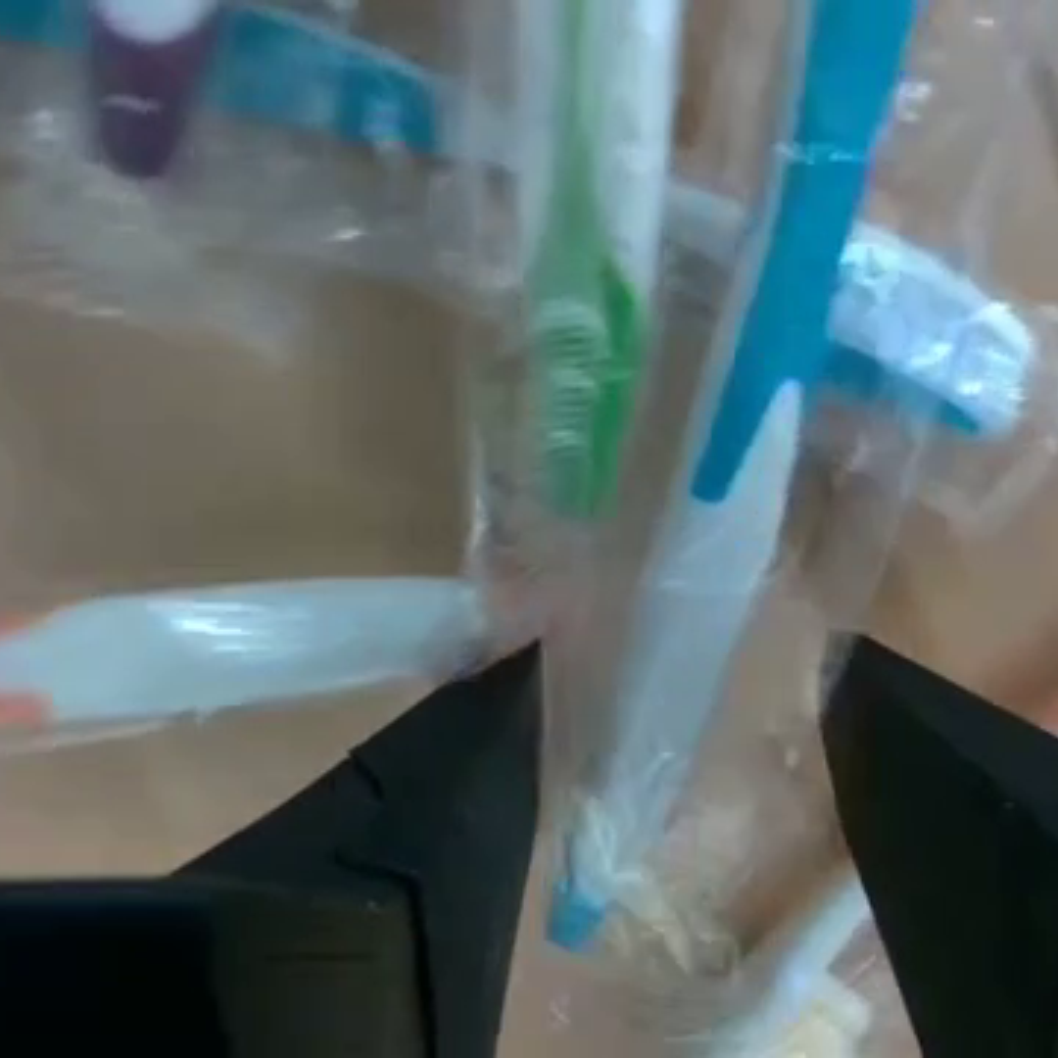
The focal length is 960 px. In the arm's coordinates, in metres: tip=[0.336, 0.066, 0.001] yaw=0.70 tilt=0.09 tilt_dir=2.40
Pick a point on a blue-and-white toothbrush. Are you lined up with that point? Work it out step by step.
Blue-and-white toothbrush: at (721, 559)
Going straight down, the gripper lands at: (705, 683)
Offset right in the picture: about 0.000 m
Offset up in the picture: about 0.019 m
Picture right, in the arm's axes = (cos(yaw), sin(yaw)) = (cos(0.70), sin(0.70)) = (0.765, 0.644)
Picture up, in the arm's axes = (-sin(yaw), cos(yaw)) = (-0.644, 0.765)
Move = offset right * picture right + offset up * picture up = 0.000 * (0.765, 0.644) + 0.019 * (-0.644, 0.765) = (-0.012, 0.015) m
Target = tip + move = (0.336, 0.066) + (-0.012, 0.015) = (0.324, 0.081) m
Length of the move = sqrt((-0.012)^2 + 0.015^2) = 0.019 m
Lined up (within 0.02 m)? 0.019 < 0.02, so yes
